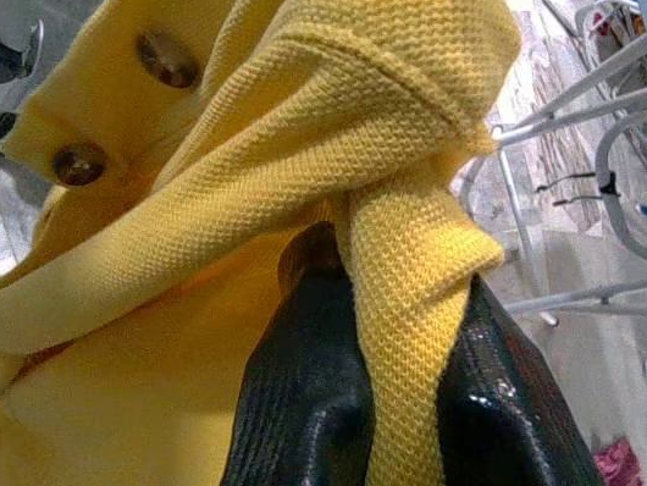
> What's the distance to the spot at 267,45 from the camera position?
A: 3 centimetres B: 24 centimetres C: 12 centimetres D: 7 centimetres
D
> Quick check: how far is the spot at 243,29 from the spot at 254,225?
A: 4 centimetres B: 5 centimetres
A
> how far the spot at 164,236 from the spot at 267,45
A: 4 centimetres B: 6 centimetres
A
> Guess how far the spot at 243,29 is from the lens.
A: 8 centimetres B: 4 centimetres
A
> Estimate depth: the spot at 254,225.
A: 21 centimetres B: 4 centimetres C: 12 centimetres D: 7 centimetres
D
